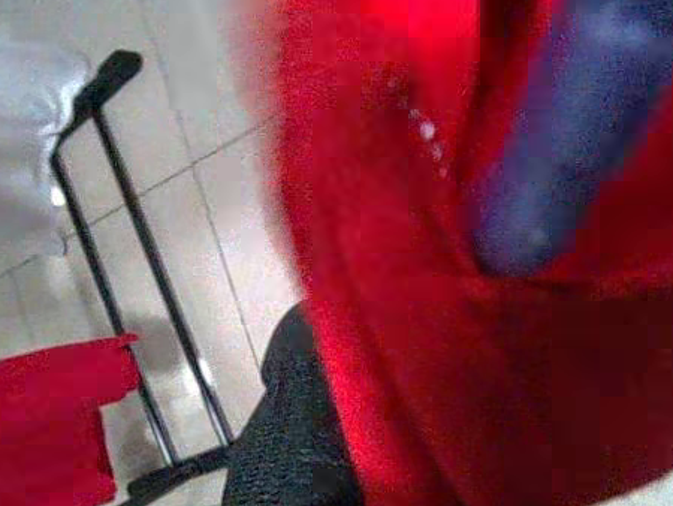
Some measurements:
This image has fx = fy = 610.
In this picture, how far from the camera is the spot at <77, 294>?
About 1026 millimeters.
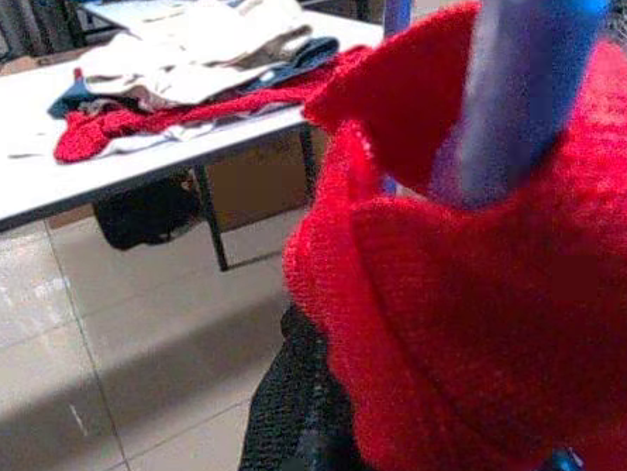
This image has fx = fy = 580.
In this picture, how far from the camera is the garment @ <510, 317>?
About 52 millimeters.
